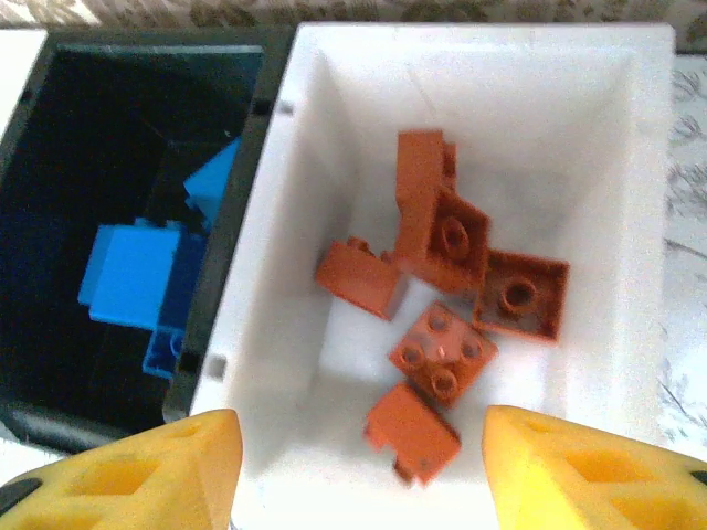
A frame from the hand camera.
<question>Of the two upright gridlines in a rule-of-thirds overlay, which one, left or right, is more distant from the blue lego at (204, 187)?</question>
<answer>right</answer>
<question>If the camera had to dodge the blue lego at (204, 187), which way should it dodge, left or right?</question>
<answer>right</answer>
